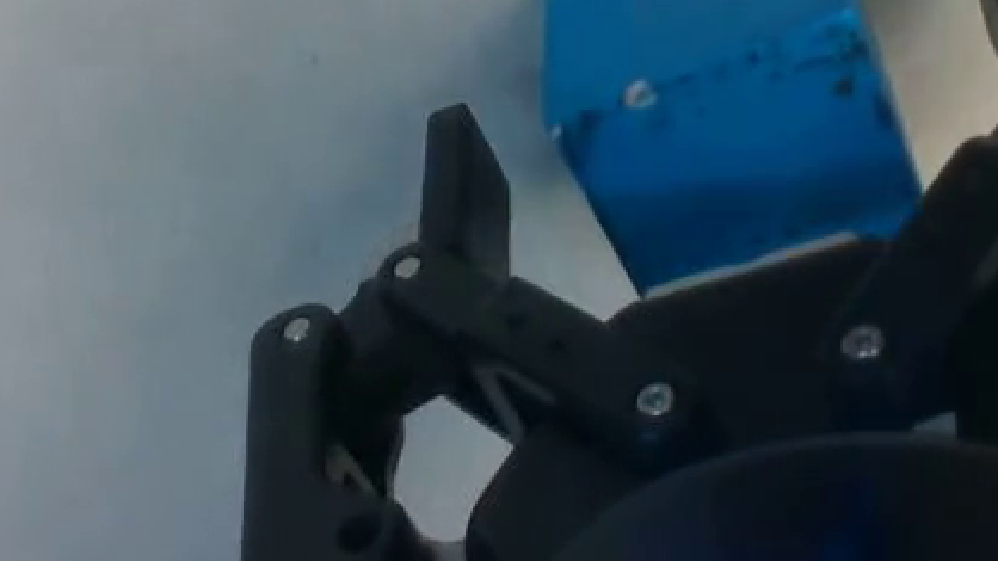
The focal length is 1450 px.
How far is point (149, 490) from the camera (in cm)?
35.8
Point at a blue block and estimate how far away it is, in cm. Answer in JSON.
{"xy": [722, 118], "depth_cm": 22.5}
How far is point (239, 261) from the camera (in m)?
0.310
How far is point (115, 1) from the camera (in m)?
0.270
